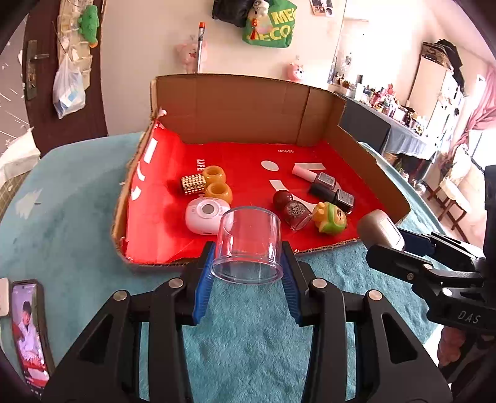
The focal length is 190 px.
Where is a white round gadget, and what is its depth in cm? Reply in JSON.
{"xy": [204, 211], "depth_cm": 20.3}
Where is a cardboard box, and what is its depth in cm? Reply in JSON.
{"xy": [207, 108], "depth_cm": 30.9}
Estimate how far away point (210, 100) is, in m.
0.30
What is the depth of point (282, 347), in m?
0.13
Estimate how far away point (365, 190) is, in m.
0.29
